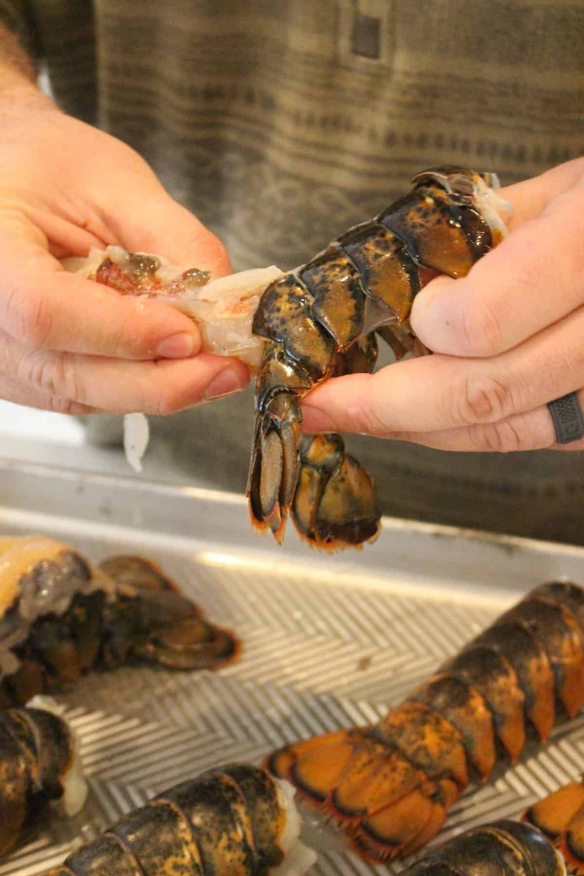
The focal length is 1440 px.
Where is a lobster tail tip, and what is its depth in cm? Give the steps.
Pixel: (334, 497)
Edges: (317, 435), (348, 547)
Apparent span = √((348 - 317)² + (547 - 435)²) = 116 px
Real span ≈ 3.8 cm
Depth = focal length × real span / apparent span = 1440 × 3.8 / 116 = 47.2 cm
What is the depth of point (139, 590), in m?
0.566
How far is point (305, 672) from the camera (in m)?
0.546
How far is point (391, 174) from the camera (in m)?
0.552
